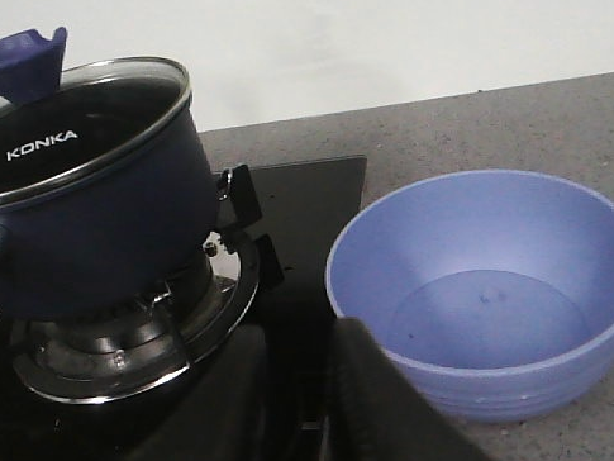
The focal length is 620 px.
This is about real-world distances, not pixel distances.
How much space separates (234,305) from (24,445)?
14.4 centimetres

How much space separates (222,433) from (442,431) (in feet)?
0.089

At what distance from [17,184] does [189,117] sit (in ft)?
0.328

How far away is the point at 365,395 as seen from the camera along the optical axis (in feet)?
0.286

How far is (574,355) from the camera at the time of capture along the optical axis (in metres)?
0.245

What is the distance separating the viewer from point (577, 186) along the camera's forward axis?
12.80 inches

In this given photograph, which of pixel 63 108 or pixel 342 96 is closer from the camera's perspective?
pixel 63 108

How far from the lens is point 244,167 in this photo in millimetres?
454

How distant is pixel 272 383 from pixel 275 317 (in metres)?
0.053

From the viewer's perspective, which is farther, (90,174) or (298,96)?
(298,96)

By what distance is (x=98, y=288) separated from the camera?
0.337 meters

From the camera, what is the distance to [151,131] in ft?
1.054

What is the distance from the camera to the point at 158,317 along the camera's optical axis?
358mm

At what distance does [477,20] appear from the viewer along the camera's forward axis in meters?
0.563

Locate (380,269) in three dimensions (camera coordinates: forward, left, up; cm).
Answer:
(36.4, -4.3, -2.2)

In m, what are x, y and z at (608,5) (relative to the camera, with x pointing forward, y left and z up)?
(0.544, -0.265, 0.198)

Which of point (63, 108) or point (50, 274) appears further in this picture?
point (63, 108)

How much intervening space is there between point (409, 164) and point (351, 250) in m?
0.197

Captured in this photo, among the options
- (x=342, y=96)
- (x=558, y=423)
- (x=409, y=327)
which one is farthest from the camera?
(x=342, y=96)

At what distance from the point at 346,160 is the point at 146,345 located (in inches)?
9.39

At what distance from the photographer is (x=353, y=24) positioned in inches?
22.70

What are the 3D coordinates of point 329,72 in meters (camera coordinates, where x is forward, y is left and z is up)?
(0.609, -0.023, 0.157)

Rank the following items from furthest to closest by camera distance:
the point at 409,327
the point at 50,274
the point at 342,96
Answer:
the point at 342,96
the point at 409,327
the point at 50,274
